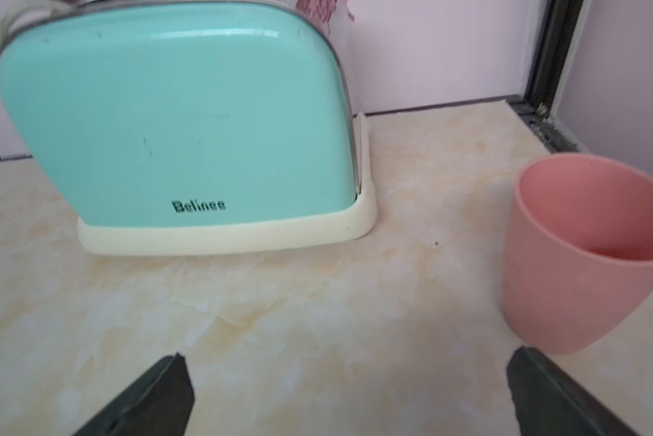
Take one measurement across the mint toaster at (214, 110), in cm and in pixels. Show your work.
Real size ≈ 24.4 cm
Opposite edges: (22, 137), (347, 93)
Apparent size = sqrt((347 - 22)^2 + (137 - 93)^2) = 328 px
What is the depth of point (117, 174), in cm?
26.8
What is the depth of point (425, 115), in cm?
46.9
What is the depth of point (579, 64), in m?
0.427
